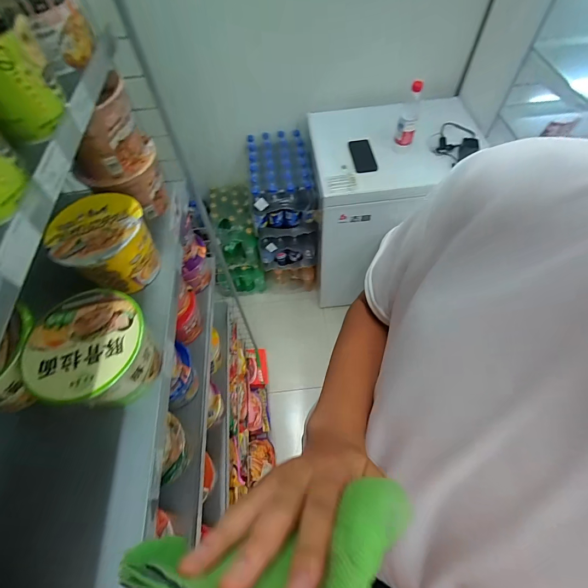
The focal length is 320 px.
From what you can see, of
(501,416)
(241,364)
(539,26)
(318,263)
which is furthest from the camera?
(318,263)

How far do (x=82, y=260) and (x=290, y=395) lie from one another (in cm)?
126.5

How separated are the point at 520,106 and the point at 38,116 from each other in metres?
1.431

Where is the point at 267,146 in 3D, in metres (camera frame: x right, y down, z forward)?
(-0.115, -0.653, 1.415)

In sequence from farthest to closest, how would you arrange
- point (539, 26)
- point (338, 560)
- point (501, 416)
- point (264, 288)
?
1. point (264, 288)
2. point (539, 26)
3. point (501, 416)
4. point (338, 560)

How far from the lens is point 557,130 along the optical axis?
929 millimetres

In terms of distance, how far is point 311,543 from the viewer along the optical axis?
162 mm

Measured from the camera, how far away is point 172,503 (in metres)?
0.569

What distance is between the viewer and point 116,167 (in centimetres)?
50.0

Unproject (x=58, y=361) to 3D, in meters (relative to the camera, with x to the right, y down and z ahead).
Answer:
(-0.269, 0.077, 0.366)

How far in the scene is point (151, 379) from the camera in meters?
0.428

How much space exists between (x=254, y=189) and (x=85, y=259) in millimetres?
934

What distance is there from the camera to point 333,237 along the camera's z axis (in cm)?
130.8

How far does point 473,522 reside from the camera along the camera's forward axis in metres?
0.208

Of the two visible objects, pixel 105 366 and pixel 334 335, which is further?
pixel 334 335

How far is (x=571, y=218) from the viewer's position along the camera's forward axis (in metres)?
0.181

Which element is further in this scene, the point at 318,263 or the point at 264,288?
the point at 264,288

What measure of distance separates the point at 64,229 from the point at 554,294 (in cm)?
56.0

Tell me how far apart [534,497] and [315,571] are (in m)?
0.125

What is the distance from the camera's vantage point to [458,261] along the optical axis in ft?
0.769

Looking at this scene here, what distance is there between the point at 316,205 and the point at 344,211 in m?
0.178

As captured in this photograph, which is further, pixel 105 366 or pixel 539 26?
pixel 539 26

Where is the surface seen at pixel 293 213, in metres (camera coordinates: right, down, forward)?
(-0.001, -0.330, 1.318)
